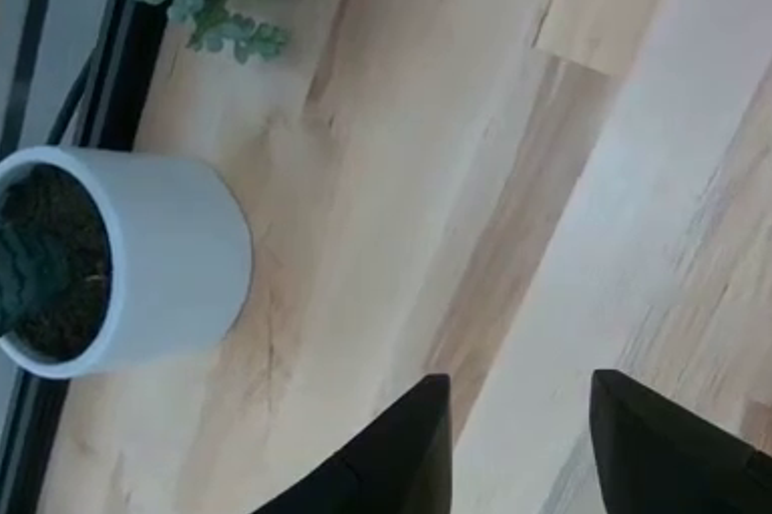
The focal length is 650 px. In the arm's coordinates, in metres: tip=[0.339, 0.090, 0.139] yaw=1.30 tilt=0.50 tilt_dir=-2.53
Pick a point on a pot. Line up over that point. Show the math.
Pot: at (131, 262)
Where the gripper would land: (641, 324)
Offset right in the image ≈ -0.185 m
Offset up in the image ≈ 0.024 m
Image right, in the arm's axes = (cos(yaw), sin(yaw)) = (cos(1.30), sin(1.30)) = (0.267, 0.964)
Image up, in the arm's axes = (-sin(yaw), cos(yaw)) = (-0.964, 0.267)
Move = offset right × image right + offset up × image up = -0.185 × (0.267, 0.964) + 0.024 × (-0.964, 0.267) = (-0.073, -0.172) m
Goal = tip + move = (0.339, 0.090) + (-0.073, -0.172) = (0.266, -0.082) m
Length of the move = √((-0.073)² + (-0.172)²) = 0.187 m
Lined up to begin with (within 0.02 m)? 0.187 ≥ 0.02, so no
